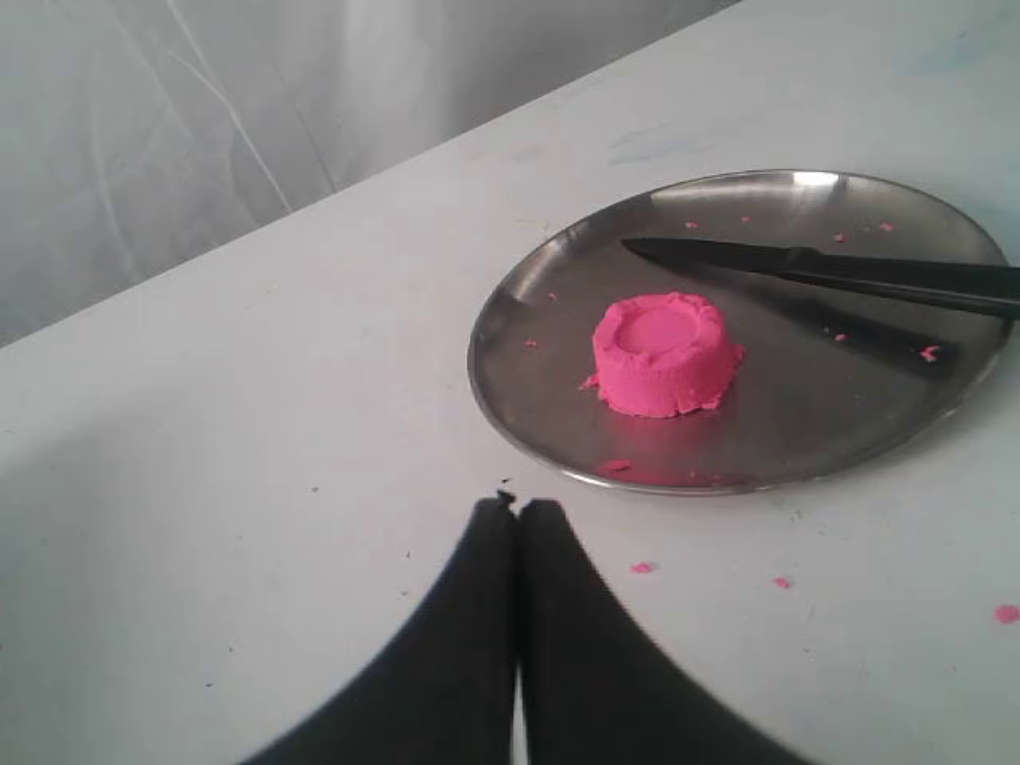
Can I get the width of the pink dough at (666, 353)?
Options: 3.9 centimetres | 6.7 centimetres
6.7 centimetres
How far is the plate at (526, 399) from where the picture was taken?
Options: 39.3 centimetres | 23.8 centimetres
39.3 centimetres
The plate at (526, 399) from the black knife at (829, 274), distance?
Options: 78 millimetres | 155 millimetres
155 millimetres
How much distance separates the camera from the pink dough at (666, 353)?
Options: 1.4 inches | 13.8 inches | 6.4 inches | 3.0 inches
13.8 inches
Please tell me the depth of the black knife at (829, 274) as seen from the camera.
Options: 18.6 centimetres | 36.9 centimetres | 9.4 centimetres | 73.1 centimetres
36.9 centimetres
